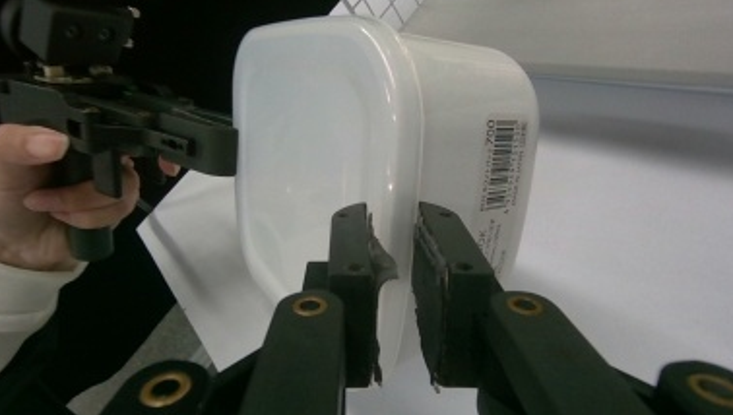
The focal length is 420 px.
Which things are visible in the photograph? The photograph shows a white plastic container with a printed barcode, black gripper jaws, and a hand holding a black handheld device.
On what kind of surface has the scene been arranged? A plain white surface
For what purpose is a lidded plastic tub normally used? It is normally used for storing food or other small items.
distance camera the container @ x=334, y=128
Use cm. 14.6 centimeters
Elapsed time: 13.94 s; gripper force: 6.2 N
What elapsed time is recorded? The recorded elapsed time is 13.94 s.
